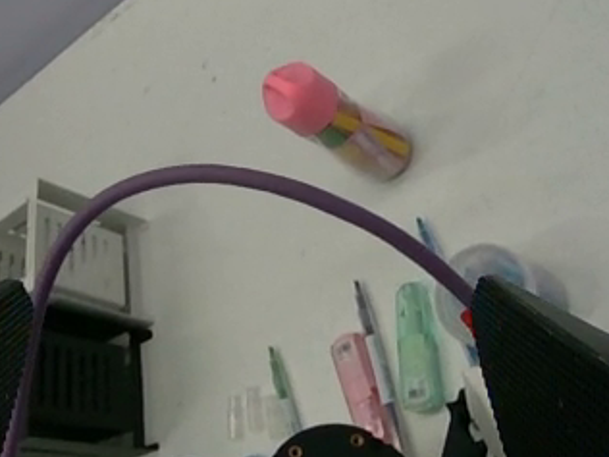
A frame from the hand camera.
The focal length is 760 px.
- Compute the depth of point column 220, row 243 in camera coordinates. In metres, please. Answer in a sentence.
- Point column 220, row 243 lies at roughly 0.672 metres from the camera.
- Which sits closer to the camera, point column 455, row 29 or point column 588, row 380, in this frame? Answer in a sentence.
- Depth-wise, of point column 455, row 29 and point column 588, row 380, the nearer is point column 588, row 380.
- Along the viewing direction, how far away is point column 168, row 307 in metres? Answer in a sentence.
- In this image, the depth of point column 168, row 307 is roughly 0.692 metres.
